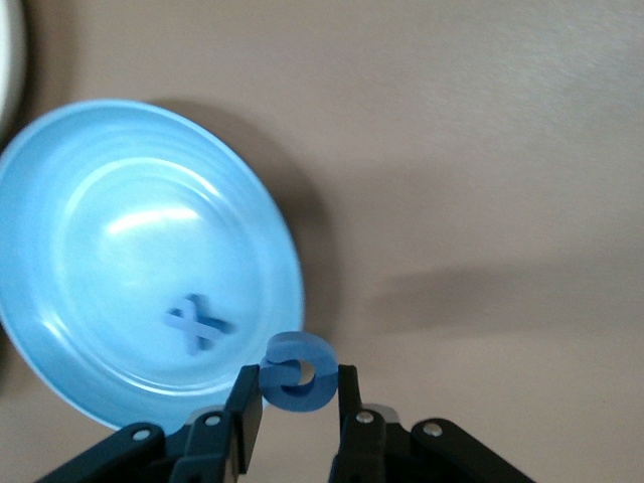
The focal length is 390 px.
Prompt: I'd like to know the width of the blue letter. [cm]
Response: 2.9 cm

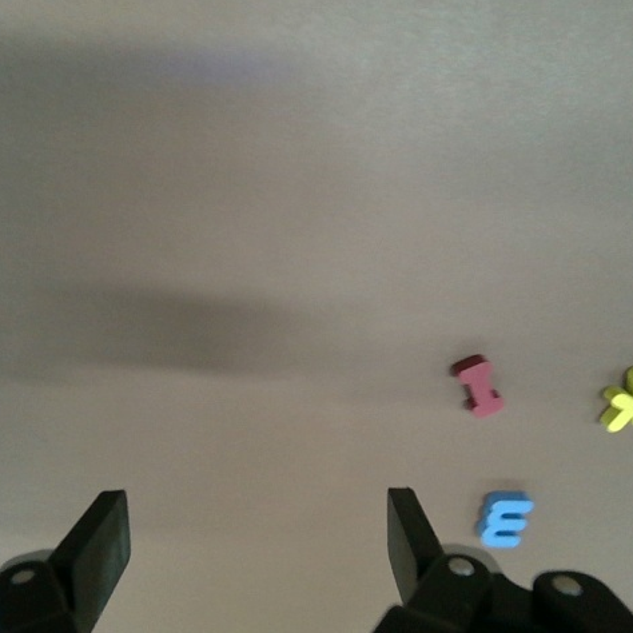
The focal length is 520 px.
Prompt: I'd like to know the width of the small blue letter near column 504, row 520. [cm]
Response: 2.6 cm

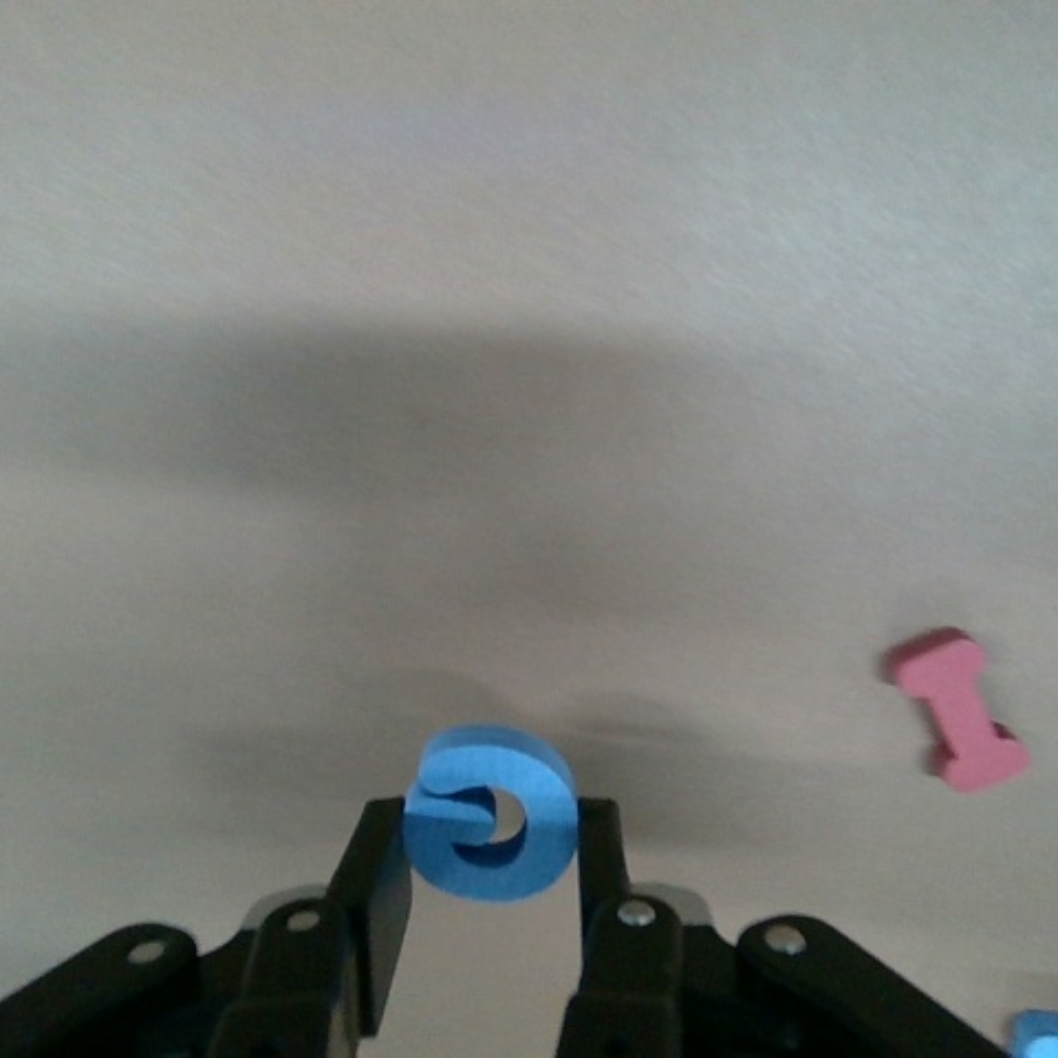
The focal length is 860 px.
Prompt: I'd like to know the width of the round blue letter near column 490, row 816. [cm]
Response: 3.0 cm

